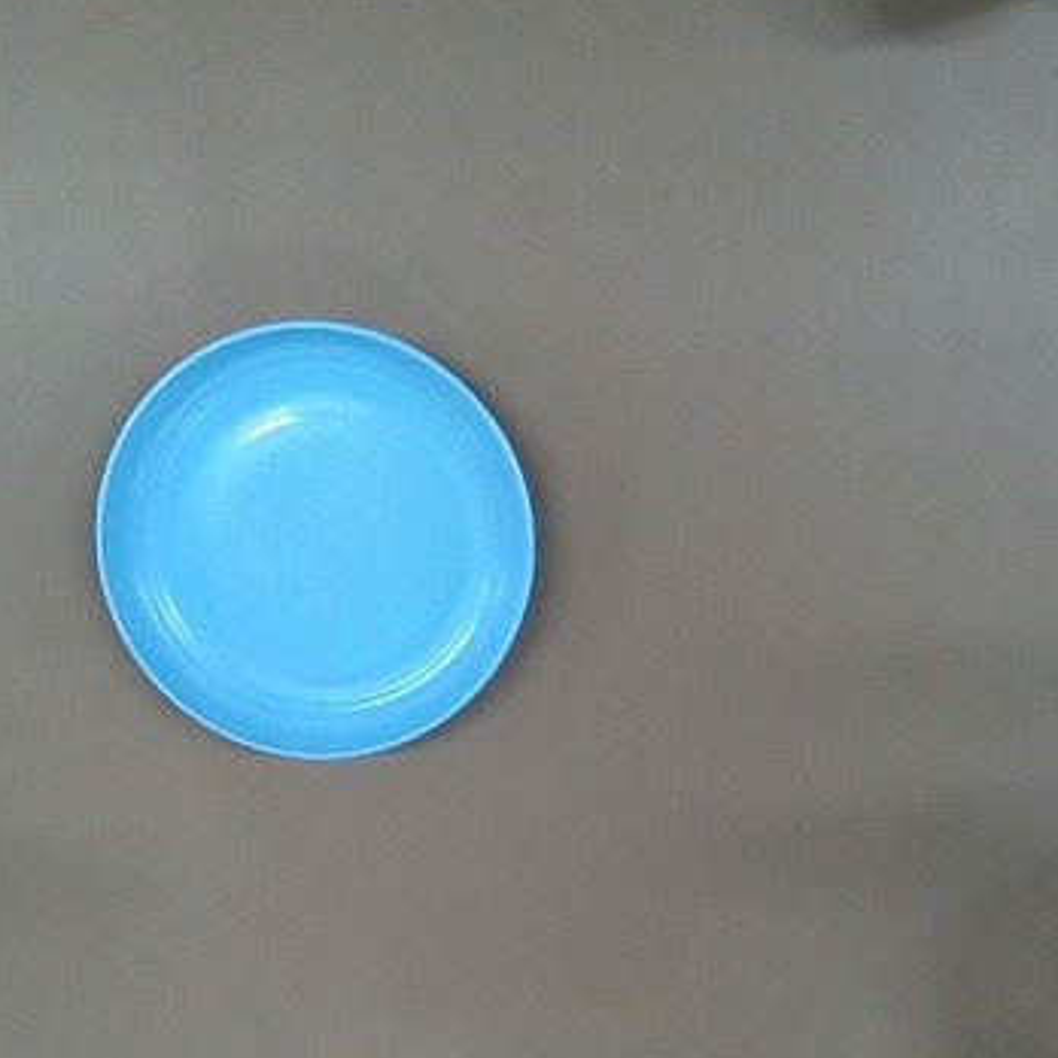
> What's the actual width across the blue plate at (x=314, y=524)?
0.199 m.
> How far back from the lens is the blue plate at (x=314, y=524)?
0.549 m.
